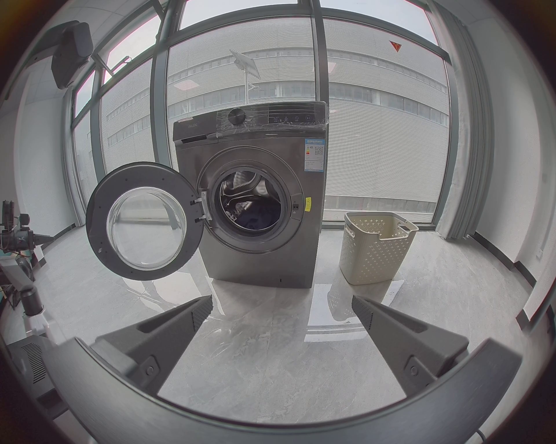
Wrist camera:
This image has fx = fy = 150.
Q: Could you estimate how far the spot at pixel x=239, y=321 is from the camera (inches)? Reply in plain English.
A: The spot at pixel x=239, y=321 has a depth from the camera of 23.3 inches.
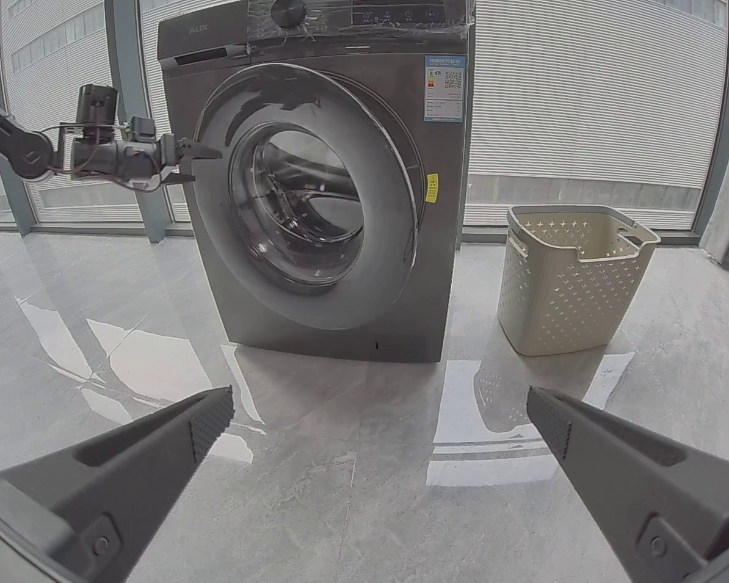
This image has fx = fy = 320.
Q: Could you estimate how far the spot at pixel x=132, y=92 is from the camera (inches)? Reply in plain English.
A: The spot at pixel x=132, y=92 has a depth from the camera of 42.1 inches.
